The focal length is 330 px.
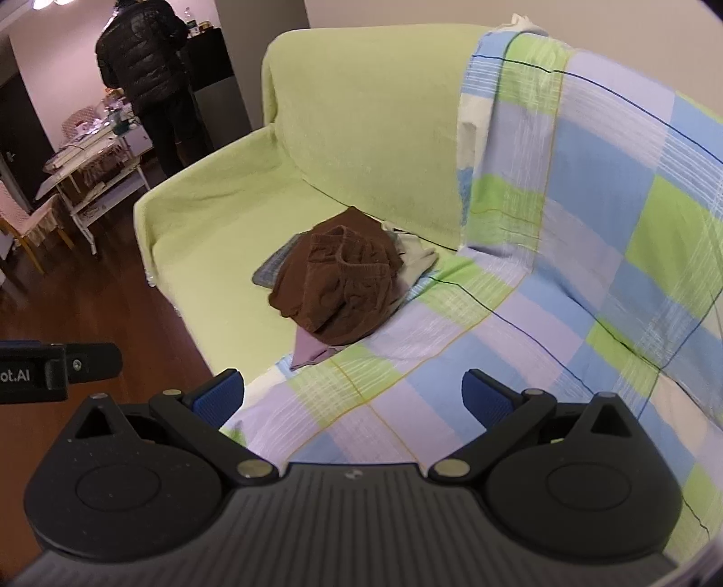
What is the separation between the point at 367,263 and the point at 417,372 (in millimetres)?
215

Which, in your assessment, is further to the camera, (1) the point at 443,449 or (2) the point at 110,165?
(2) the point at 110,165

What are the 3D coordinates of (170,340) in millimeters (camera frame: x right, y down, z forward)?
(-805, 227, 1289)

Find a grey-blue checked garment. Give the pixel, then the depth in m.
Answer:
(276, 267), 0.773 m

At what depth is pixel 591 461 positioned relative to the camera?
48mm

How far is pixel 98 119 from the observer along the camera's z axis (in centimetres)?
191.5

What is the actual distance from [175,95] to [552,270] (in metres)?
1.94

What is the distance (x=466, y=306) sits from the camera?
0.58 meters

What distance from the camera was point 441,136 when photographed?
1.899 feet

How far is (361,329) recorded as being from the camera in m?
0.59

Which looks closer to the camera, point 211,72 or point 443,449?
point 443,449

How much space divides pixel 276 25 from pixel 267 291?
6.524 feet

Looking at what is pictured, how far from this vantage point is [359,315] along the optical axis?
595mm

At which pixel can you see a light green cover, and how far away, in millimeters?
(217, 226), 983 millimeters

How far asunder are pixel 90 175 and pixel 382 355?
3.42m

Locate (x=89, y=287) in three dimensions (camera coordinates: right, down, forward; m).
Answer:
(-1.709, -0.008, 1.658)

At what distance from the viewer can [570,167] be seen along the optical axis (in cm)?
41.0

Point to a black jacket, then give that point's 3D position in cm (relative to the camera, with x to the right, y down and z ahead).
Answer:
[145,68], at (-110.0, -115.7, 120.6)

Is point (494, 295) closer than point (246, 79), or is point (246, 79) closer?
point (494, 295)

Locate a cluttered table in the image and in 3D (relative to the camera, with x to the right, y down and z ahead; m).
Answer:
(86, 154), at (-1.906, -0.955, 1.654)

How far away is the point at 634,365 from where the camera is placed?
43.5 centimetres
